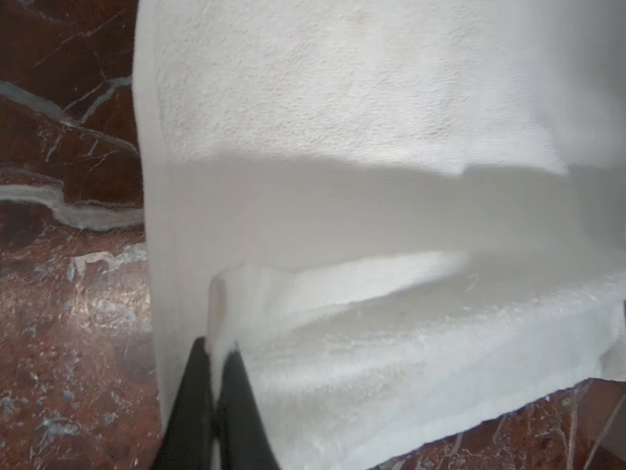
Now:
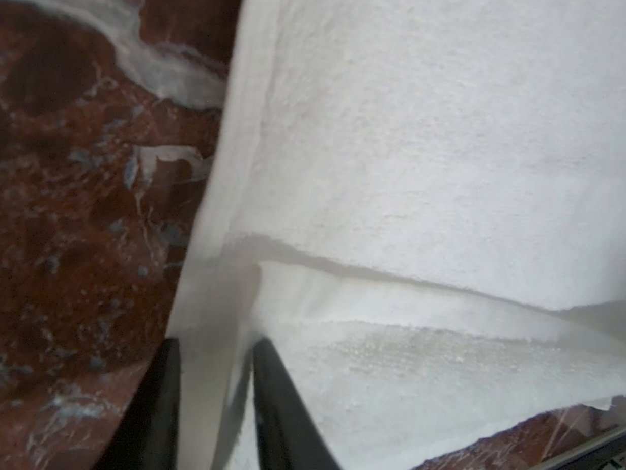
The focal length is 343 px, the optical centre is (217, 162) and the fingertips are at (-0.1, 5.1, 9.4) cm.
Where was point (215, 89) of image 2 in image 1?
[113, 217]
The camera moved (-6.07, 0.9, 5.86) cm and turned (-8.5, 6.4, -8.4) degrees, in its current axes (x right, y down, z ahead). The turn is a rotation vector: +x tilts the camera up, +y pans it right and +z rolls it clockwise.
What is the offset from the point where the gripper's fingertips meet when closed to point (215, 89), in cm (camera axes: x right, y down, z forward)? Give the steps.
In image 1: (113, 217)
Lens distortion: small
Corrected for the turn = (113, 217) rotated by (8.5, -6.4, 8.4) degrees = (67, 148)
Shift in x = 67 − 215 = -148 px
Pixels from centre = 67 − 217 = -150 px
Depth = (focal length × move right − pixels from centre × move ahead) / shift = (343 × (-6.07) − (-150) × 5.86) / (-148) = (-2082.01 − (-879)) / (-148) = -1203.01 / (-148) = 8.1 cm
Right of the camera = (x − centre x) × depth / focal length = (215 − 217) × 8.1 / 343 = 0.0 cm
Down from the camera = (y − centre y) × depth / focal length = (89 − 162) × 8.1 / 343 = -1.7 cm
Offset = (right, down, depth) − fingertips = (0.0, -1.7, 8.1) − (-0.1, 5.1, 9.4) = (0.1, -6.8, -1.3) cm
Is that point where the fingertips would close? no
